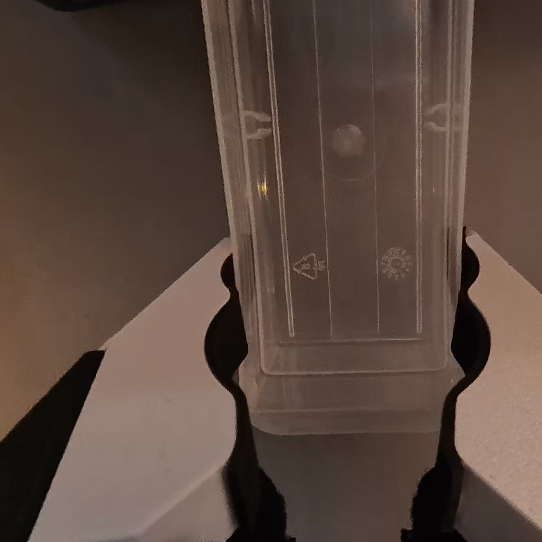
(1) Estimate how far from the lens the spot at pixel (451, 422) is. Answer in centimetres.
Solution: 7.5
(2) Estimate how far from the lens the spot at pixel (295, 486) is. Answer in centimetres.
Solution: 22.7
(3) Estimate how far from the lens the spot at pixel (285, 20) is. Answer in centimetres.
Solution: 13.8
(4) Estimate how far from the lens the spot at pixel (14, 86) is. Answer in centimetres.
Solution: 21.4
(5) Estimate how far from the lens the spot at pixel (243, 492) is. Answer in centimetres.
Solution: 7.6
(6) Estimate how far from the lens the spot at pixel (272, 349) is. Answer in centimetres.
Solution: 15.1
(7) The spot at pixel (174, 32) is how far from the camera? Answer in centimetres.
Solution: 20.1
